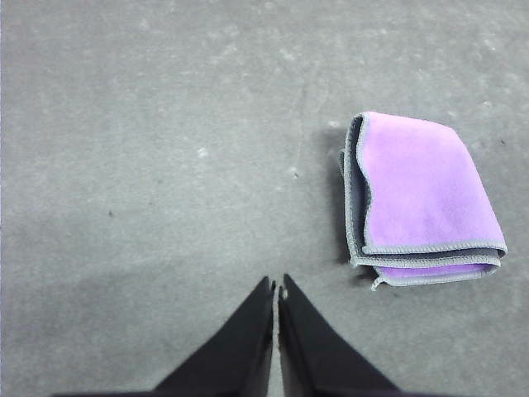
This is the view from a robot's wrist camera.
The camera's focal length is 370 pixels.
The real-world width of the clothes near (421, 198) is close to 11.3 centimetres.
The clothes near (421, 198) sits 29.6 centimetres from the camera.
